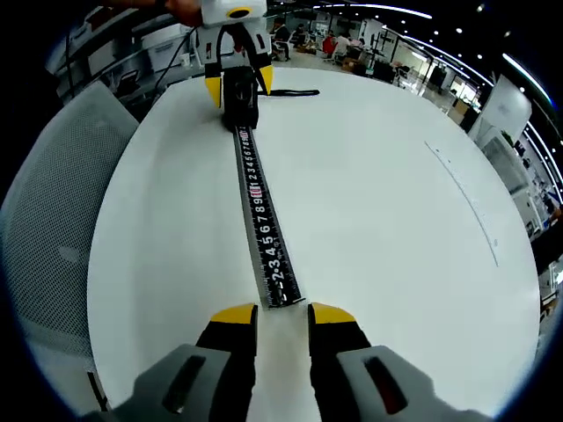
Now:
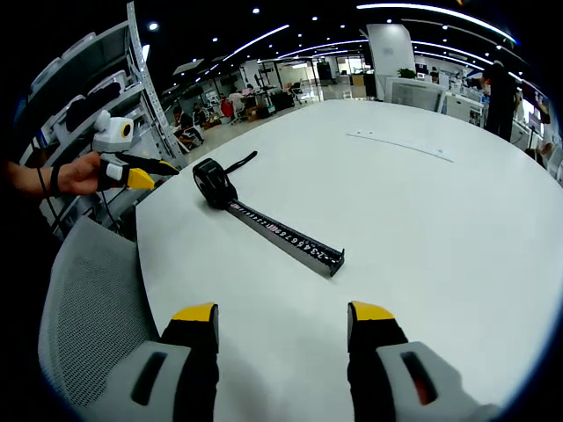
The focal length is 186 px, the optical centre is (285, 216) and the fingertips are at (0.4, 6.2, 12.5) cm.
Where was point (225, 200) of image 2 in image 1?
[238, 123]
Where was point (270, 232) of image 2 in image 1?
[248, 195]
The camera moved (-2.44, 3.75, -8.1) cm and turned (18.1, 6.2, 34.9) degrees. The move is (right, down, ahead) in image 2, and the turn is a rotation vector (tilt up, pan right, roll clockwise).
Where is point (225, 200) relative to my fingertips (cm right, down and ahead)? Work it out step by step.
In image 1: (238, 123)
Lens distortion: too large to triangulate
Depth by eye ≈ 32.2 cm
Right of the camera ≈ -10.7 cm
Down from the camera ≈ -2.8 cm
From the fingertips = (right, down, depth) - fingertips = (-10.7, -2.8, 32.2) - (0.4, 6.2, 12.5) = (-11.1, -9.0, 19.7) cm
Between the fingers? no
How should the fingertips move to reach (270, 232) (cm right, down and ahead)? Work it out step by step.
In image 1: (248, 195)
Lens distortion: small
Corrected for the turn = (248, 195) rotated by (-18.1, -6.2, -34.9) degrees = (238, 284)
Shift in y = 284 - 232 = 52 px
Pixels from centre = 284 - 216 = 68 px
Depth = (focal length * move down - pixels from centre * move ahead) / shift = (186 * 3.75 - 68 * (-8.1)) / 52 = (697.5 - (-550.8)) / 52 = 1248.3 / 52 = 24.0 cm
Right of the camera = (x - centre x) * depth / focal length = (270 - 285) * 24.0 / 186 = -1.9 cm
Down from the camera = (y - centre y) * depth / focal length = (232 - 216) * 24.0 / 186 = 2.1 cm
From the fingertips = (right, down, depth) - fingertips = (-1.9, 2.1, 24.0) - (0.4, 6.2, 12.5) = (-2.3, -4.1, 11.5) cm
Between the fingers? no
